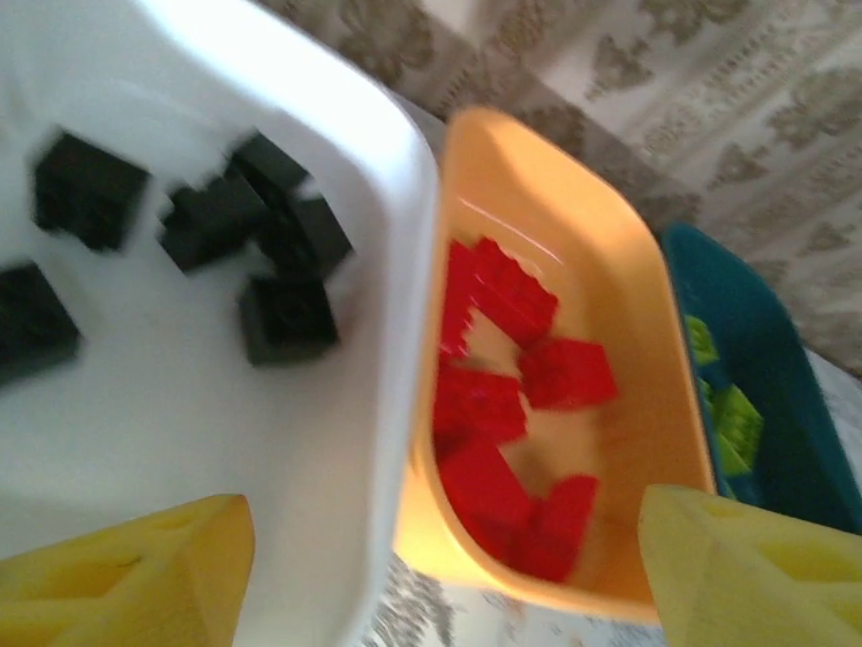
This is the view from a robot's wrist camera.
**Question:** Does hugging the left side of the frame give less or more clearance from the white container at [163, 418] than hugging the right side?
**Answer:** Less

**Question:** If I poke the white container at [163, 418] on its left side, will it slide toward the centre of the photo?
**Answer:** Yes

